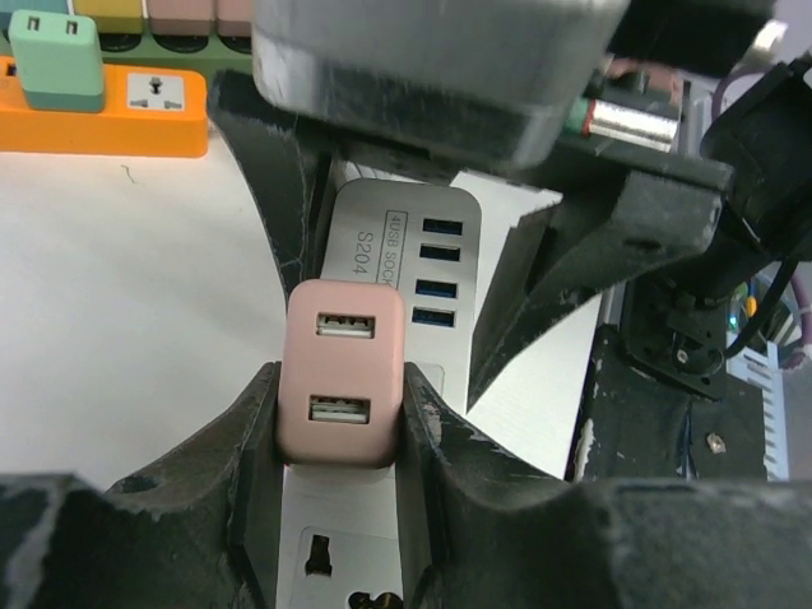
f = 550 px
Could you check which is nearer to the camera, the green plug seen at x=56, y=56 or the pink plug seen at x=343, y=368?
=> The pink plug
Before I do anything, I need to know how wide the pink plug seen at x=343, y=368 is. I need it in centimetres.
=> 2.5 cm
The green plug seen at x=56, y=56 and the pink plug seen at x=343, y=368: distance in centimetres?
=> 27.1 cm
